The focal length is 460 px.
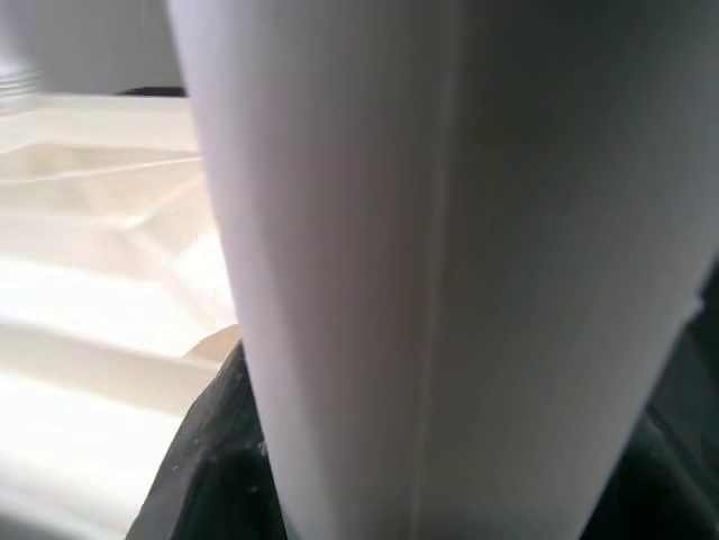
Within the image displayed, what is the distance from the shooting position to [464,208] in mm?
42

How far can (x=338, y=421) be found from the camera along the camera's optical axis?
0.056m

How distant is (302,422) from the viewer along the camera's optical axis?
58 millimetres

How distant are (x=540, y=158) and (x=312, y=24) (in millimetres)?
23

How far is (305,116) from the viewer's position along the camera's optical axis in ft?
0.135

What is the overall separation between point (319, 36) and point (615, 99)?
2.6cm

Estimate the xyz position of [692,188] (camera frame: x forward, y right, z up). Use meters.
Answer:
(0.047, 0.035, 0.008)

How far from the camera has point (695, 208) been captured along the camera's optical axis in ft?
0.159

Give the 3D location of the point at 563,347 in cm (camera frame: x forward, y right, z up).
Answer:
(5.1, 2.3, -0.9)

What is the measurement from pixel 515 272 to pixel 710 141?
0.023 meters

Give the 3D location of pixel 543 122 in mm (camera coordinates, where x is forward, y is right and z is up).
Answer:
(39, 16, 12)

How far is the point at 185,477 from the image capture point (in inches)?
2.24

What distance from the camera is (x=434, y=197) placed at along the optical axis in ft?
0.137

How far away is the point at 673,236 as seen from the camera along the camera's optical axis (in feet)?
0.162

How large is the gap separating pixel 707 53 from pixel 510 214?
0.071 feet

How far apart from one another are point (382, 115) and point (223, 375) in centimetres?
4.8

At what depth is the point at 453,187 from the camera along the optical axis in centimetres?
4.1
